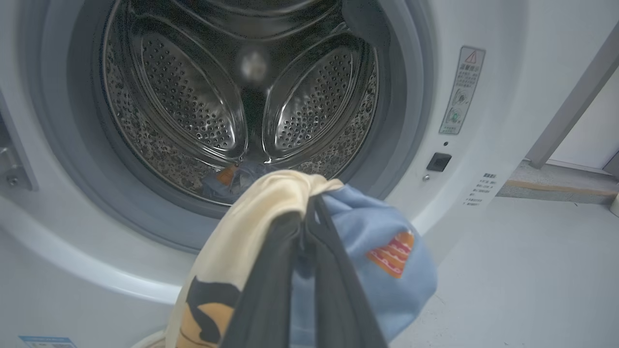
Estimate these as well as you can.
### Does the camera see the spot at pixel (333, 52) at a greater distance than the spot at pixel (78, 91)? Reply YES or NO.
YES.

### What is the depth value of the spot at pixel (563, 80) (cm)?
About 22.0 centimeters.

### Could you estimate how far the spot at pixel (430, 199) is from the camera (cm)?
About 30.0 centimeters.

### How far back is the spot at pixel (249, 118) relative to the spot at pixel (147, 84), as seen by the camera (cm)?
About 10.1 centimeters.

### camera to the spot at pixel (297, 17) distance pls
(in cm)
About 48.3 centimeters.

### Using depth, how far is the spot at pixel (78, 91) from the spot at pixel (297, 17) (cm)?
About 42.0 centimeters.

